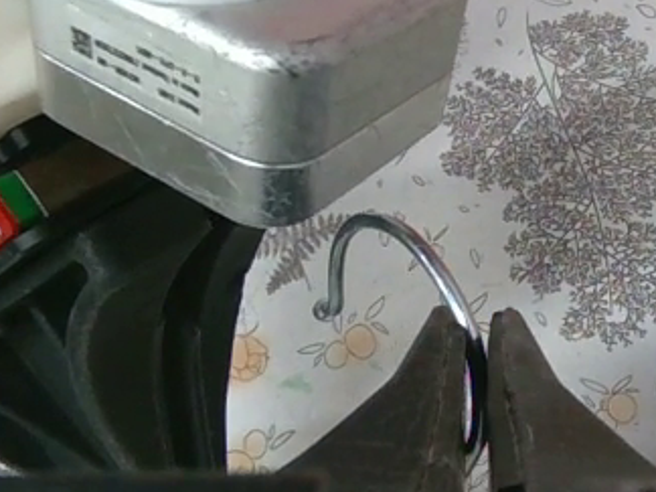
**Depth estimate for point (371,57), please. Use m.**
around 0.100 m

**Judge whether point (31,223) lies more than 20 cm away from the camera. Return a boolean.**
false

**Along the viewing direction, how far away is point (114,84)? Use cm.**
around 10.6 cm

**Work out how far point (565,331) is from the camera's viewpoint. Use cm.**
around 29.7 cm

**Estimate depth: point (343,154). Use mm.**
around 104 mm

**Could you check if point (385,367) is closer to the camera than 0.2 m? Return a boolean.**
false

